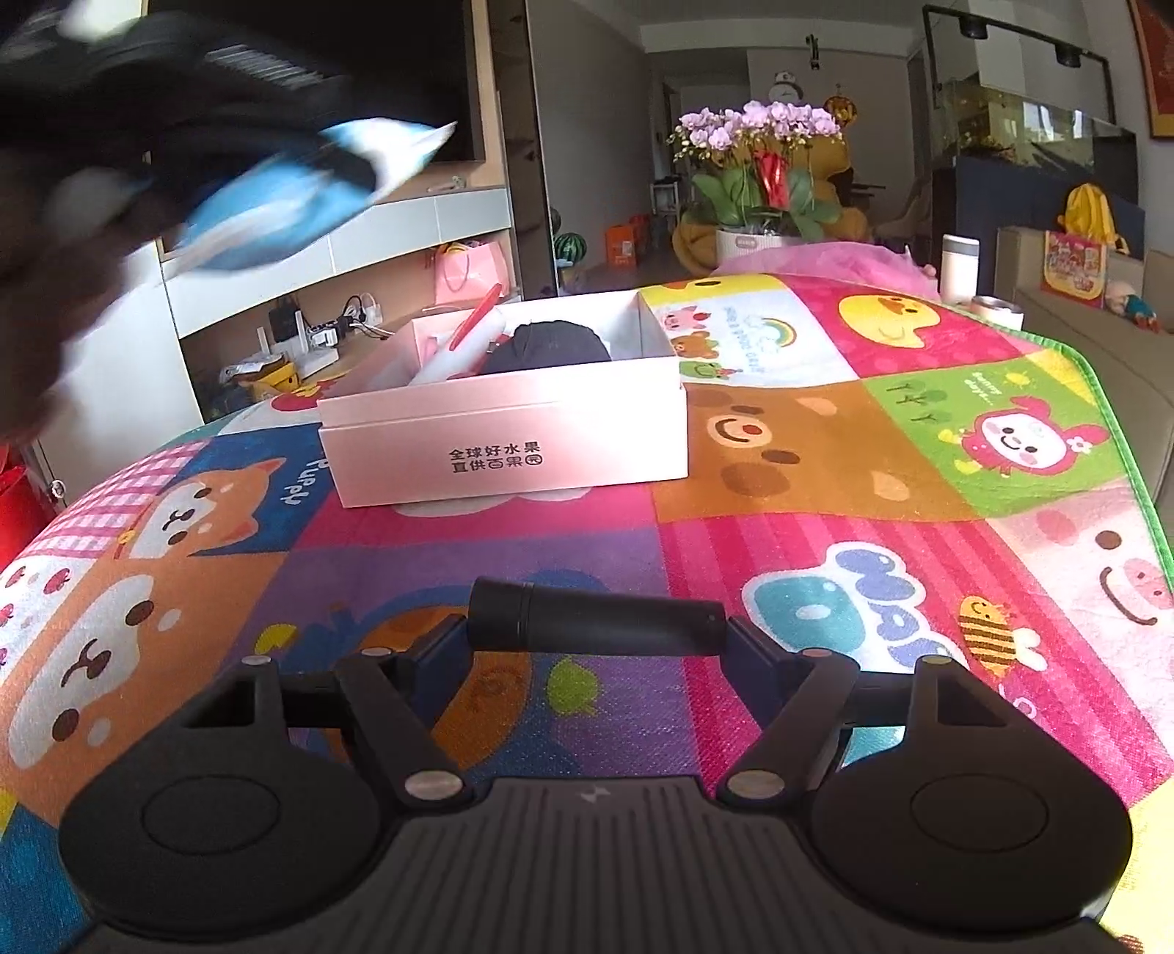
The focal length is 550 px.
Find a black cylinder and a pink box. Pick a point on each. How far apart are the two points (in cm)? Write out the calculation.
Black cylinder: at (511, 617), depth ≈ 12.1 cm
Pink box: at (609, 422), depth ≈ 27.4 cm
Gap in the image plane ≈ 6.9 cm
Depth gap = 27.4 − 12.1 = 15.3 cm
Distance = √(gap in the image plane² + depth gap²) = √(6.9² + 15.3²) = 16.8 cm
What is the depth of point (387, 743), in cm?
6.3
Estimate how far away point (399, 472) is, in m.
0.28
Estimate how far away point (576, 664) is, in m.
0.19
